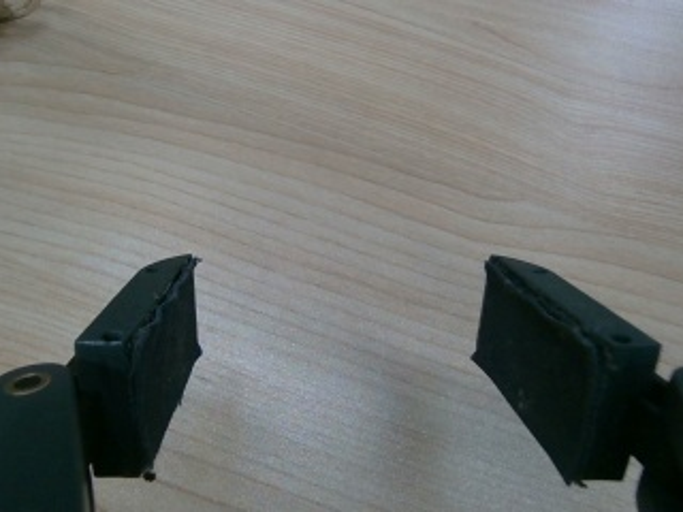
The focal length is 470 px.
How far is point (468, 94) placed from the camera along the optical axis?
0.634 ft

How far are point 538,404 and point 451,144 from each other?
0.117m

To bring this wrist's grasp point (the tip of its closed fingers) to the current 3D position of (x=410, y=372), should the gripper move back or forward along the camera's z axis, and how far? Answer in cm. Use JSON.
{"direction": "forward", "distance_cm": 2.1}

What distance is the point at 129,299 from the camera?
0.074 meters

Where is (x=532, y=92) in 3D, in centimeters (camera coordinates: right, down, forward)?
(7.7, -6.7, 19.7)

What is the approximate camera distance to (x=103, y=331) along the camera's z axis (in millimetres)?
63

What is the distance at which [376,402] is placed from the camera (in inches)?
5.05

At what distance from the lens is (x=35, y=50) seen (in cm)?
18.4

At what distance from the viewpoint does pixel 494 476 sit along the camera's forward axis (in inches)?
4.81

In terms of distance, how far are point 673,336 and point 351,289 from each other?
97 millimetres

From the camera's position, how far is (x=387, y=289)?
5.74 inches

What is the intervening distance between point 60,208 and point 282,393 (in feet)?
0.321

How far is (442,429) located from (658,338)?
73mm

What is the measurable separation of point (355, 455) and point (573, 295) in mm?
69

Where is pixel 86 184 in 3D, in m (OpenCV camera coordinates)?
(-0.089, -0.025, 0.153)

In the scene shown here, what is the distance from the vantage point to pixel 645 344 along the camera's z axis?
68 mm

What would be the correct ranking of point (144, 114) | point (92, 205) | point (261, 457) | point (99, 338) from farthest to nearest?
point (144, 114) → point (92, 205) → point (261, 457) → point (99, 338)

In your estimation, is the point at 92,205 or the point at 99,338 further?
the point at 92,205

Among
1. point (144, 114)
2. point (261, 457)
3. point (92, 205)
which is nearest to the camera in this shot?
point (261, 457)

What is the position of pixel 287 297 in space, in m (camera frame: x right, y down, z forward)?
(-0.017, 0.013, 0.141)

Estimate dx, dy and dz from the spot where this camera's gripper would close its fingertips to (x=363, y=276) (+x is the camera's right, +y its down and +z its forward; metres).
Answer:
(0.009, 0.000, 0.034)

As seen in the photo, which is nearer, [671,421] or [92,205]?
[671,421]

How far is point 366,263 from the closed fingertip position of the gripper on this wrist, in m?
0.038

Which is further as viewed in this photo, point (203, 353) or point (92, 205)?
point (92, 205)

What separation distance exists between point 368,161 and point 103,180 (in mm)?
94

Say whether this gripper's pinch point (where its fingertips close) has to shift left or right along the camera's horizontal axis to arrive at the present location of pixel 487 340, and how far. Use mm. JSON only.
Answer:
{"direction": "right", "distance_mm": 32}

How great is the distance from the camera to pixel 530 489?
0.399ft
